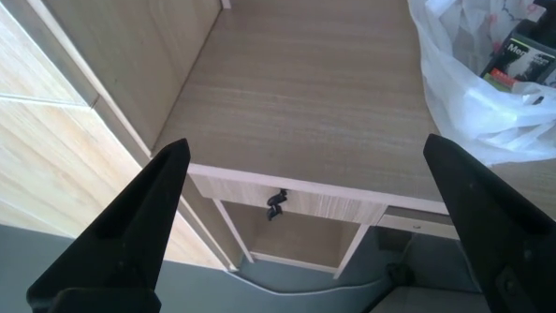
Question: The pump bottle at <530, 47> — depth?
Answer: 32.4cm

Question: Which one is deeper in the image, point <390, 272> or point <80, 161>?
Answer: point <390, 272>

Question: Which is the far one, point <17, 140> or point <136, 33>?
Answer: point <17, 140>

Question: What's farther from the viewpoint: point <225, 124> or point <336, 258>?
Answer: point <336, 258>

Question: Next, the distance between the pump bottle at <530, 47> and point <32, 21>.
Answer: 45.1cm

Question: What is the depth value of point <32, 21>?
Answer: 21.4cm

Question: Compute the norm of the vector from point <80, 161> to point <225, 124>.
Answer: 18.5cm

